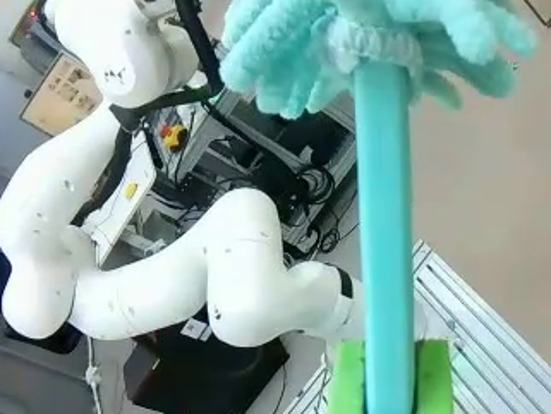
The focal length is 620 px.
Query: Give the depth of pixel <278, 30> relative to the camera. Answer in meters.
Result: 0.113
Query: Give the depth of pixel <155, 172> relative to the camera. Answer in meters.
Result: 2.375
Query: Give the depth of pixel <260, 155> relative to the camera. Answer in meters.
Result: 2.487
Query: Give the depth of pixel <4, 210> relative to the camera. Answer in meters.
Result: 0.866
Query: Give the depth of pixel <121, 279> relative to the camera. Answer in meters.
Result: 0.922
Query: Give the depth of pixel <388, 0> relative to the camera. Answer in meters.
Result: 0.102
